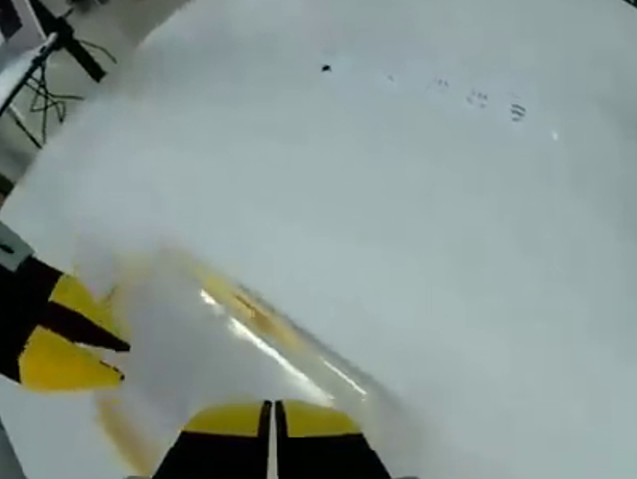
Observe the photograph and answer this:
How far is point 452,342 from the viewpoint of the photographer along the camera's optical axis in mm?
201

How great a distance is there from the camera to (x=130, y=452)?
0.668 ft

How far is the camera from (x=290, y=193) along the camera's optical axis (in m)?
0.281

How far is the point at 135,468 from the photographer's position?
0.196m

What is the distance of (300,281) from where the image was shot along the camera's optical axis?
244mm

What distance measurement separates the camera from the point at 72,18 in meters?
3.229

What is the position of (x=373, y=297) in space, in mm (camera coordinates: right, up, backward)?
(38, -39, -227)

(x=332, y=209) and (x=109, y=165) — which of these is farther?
(x=109, y=165)

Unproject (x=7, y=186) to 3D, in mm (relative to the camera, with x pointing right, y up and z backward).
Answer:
(-1736, 330, -1298)

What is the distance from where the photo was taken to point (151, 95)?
427 millimetres

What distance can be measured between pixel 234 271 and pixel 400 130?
0.188 m

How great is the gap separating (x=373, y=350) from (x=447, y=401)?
60 millimetres

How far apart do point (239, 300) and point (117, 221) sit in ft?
0.606

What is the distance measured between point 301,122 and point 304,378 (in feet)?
0.760

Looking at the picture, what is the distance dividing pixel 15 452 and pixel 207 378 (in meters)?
0.303

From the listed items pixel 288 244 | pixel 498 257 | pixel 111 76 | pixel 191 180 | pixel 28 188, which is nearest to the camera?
pixel 498 257

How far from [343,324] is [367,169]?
128 mm

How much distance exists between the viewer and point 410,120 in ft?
0.948

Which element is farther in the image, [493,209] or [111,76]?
[111,76]

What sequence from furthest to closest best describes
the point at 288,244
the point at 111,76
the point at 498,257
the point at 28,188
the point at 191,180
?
1. the point at 111,76
2. the point at 28,188
3. the point at 191,180
4. the point at 288,244
5. the point at 498,257

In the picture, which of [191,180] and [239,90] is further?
[239,90]

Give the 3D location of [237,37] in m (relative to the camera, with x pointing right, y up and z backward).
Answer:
(-0.112, 0.311, -0.442)

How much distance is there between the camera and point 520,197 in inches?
9.17
